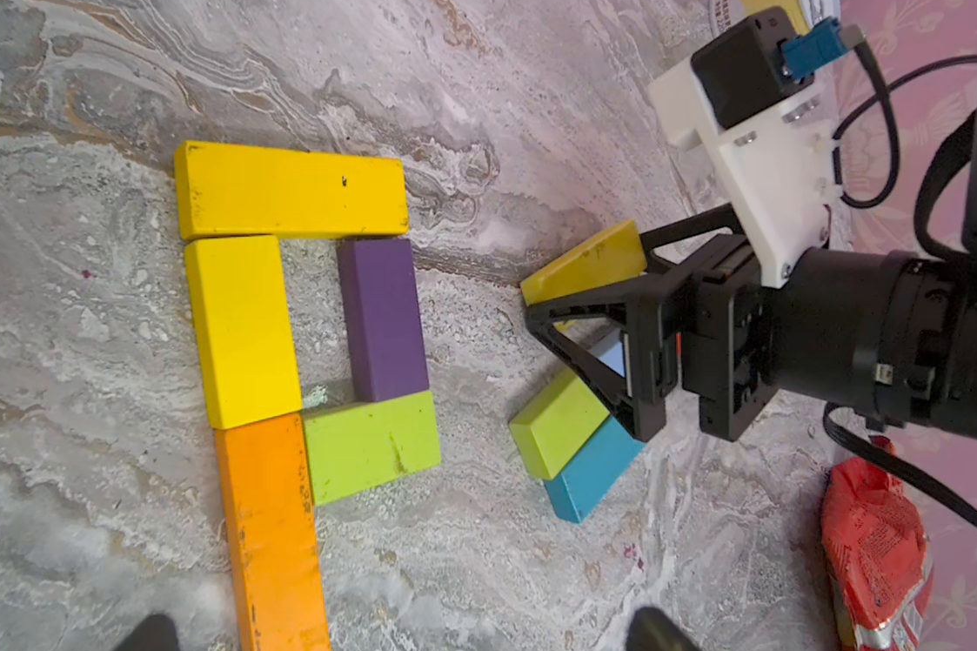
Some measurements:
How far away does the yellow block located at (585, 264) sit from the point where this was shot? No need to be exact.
approx. 31 cm
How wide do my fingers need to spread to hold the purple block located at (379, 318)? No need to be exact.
approx. 3 cm
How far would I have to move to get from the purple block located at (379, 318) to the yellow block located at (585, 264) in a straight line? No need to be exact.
approx. 13 cm
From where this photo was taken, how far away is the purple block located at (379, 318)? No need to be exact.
approx. 24 cm
